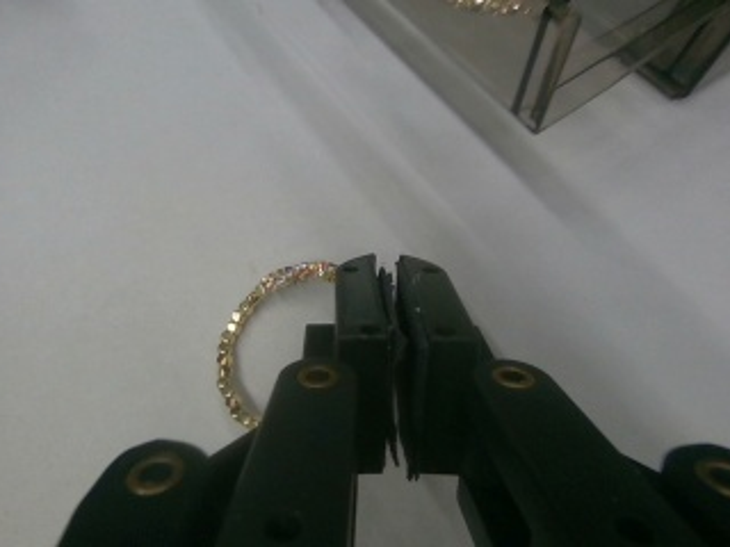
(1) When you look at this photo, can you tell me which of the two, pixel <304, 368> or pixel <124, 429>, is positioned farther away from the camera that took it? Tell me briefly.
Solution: pixel <124, 429>
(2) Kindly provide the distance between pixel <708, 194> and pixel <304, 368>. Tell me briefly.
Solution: Just about 13.1 cm.
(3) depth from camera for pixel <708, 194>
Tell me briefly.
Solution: The depth is 14.4 cm.
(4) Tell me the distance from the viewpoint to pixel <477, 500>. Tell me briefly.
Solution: The camera is 7.1 cm from pixel <477, 500>.
